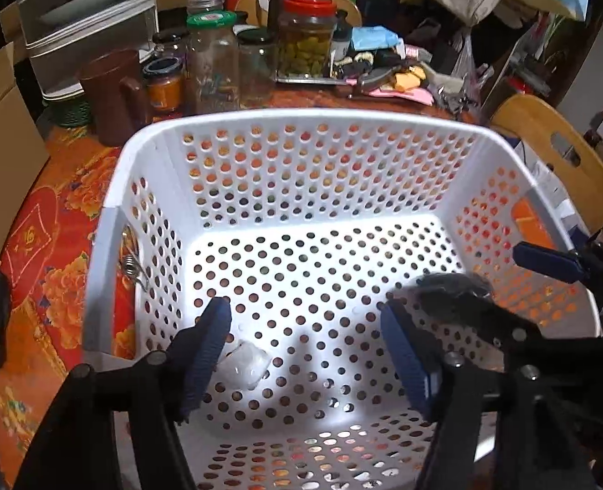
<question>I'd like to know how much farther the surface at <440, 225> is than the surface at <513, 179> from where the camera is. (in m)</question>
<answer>0.092</answer>
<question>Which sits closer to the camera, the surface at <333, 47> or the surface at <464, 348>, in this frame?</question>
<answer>surface at <464, 348></answer>
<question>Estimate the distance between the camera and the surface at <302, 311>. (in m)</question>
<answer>0.218</answer>
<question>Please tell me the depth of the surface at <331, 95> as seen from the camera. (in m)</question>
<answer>0.402</answer>
